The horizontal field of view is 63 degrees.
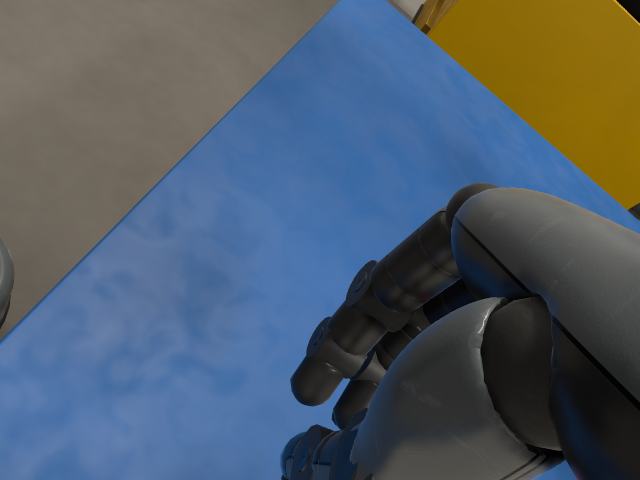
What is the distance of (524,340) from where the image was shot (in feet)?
0.26

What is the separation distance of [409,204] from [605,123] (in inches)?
31.02

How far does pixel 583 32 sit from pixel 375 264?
1.00 meters

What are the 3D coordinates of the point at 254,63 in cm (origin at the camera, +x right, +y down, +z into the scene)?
(-23.4, -63.1, 186.9)

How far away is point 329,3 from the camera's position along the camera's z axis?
249.1 centimetres

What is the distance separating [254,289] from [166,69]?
145.0 cm

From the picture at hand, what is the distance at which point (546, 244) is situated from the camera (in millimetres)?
91

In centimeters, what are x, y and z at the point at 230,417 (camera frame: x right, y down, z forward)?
(-4.5, 9.0, 26.5)

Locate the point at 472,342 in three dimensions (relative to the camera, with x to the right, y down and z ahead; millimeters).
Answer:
(25, 17, 86)

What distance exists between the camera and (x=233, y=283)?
311 millimetres

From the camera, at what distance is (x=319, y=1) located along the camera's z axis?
8.012 feet

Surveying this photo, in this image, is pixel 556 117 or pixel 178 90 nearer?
pixel 556 117

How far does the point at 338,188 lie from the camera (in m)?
0.42

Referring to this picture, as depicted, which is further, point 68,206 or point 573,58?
point 68,206

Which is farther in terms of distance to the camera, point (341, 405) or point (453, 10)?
point (453, 10)

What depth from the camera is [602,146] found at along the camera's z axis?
1075mm

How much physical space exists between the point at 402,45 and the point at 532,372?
2.075ft

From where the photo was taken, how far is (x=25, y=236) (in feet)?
3.52

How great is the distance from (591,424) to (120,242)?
0.26 metres

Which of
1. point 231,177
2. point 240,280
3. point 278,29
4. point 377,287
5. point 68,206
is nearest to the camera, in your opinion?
point 377,287

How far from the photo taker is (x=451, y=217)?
13.6 centimetres

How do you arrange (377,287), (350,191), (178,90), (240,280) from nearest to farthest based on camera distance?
(377,287), (240,280), (350,191), (178,90)

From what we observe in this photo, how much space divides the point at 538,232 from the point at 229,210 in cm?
26.6
